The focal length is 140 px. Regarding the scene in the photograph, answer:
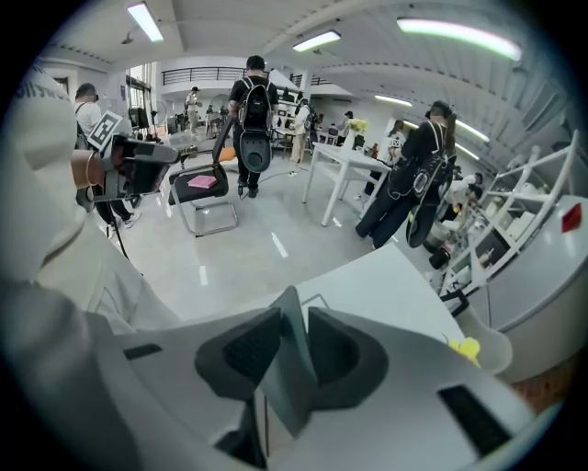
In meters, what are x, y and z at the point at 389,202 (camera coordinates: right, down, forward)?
(0.879, -0.333, 1.134)

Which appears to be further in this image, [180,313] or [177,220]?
[177,220]

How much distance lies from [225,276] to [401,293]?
107.3cm

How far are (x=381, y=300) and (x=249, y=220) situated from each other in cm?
141.7

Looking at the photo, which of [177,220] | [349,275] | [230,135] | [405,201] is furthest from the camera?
[230,135]

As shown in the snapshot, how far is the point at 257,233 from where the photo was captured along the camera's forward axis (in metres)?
1.344

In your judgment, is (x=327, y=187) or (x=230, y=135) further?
(x=230, y=135)

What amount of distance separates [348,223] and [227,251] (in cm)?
145.2

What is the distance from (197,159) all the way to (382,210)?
3.759 meters

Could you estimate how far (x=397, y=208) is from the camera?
1.138 metres

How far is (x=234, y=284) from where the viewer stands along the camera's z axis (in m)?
0.952

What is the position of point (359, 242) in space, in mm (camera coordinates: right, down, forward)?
(743, 46, 1513)

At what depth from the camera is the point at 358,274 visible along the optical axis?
11.74 inches

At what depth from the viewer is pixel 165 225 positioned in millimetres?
1182

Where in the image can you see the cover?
(290,369)

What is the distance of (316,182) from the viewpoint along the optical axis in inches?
96.72

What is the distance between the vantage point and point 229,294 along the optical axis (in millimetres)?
892

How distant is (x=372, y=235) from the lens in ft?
4.750
